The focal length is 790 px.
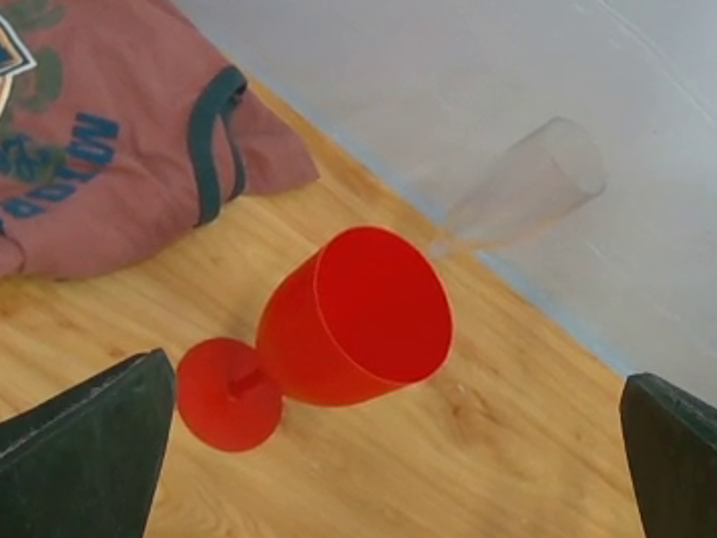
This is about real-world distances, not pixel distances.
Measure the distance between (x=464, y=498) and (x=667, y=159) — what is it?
0.979 ft

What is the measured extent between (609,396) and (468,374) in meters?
0.17

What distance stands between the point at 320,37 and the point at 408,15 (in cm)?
7.4

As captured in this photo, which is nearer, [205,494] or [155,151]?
[205,494]

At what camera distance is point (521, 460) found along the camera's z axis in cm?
63.2

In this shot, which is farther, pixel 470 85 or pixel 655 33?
pixel 470 85

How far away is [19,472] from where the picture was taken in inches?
3.67

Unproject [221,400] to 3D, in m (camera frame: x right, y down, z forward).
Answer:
(-0.085, 0.083, 0.495)

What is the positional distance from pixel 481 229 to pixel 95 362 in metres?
0.25

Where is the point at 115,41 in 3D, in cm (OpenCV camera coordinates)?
(-15.8, -14.8, 52.0)

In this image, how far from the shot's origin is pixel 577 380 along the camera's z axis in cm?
72.0

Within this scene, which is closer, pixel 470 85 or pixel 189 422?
pixel 189 422

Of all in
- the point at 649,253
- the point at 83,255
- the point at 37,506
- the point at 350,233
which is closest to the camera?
the point at 37,506

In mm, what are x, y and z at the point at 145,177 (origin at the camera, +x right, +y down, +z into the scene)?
(-130, -56, 487)

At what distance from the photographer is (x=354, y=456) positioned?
1.769 feet

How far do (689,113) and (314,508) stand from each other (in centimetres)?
37.9

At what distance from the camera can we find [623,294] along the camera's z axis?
69.9 cm

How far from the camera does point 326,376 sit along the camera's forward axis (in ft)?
1.23

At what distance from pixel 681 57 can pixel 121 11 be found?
378mm

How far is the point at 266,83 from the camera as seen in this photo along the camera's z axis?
0.64m

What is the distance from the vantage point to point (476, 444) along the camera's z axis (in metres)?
0.61

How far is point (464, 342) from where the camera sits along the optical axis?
0.65m

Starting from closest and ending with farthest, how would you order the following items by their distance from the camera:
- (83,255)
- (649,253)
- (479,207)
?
(83,255), (479,207), (649,253)
